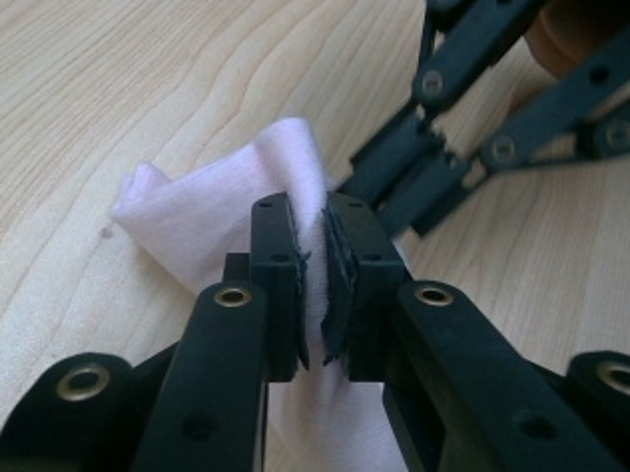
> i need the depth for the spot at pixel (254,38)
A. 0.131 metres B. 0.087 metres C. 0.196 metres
C
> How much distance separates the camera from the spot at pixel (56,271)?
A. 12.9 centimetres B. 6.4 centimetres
A
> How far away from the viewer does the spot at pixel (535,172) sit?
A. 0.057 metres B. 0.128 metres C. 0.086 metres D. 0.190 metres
D
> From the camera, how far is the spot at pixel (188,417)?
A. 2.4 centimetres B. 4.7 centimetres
B
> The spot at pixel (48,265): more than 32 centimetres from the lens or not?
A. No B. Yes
A
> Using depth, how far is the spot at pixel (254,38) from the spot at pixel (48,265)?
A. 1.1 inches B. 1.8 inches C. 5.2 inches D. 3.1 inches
C
